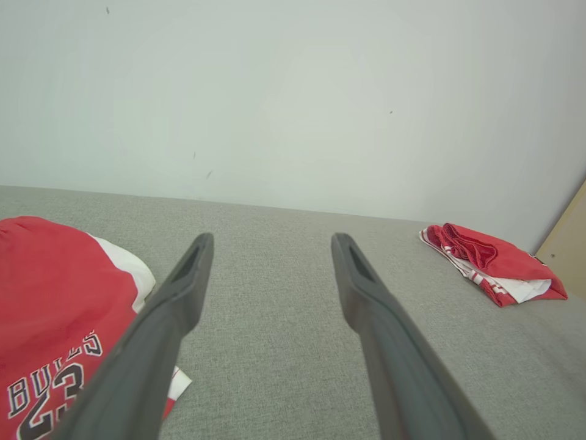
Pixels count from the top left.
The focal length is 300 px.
**Question:** Camera-to-point column 175, row 247 range? (in inches) Leave out the unit.
**Answer:** 12.3

**Question:** how far is point column 266, row 43 from point column 388, row 189 in real life
(in inches) Leave out the unit.
**Answer:** 17.2

**Question:** More than 40 inches between the camera and point column 388, row 189? Write 1 for yes and 0 for no.
**Answer:** 0

**Question:** Is point column 267, row 297 more in the foreground than point column 564, row 132? Write 1 for yes and 0 for no.
**Answer:** 1

**Question:** From where this photo was taken, how far away is point column 266, row 43? (in inches) Leave out the unit.
**Answer:** 20.2

**Question:** Can you tell how far point column 174, row 189 is from the camera? (in inches) Leave out the unit.
**Answer:** 22.2

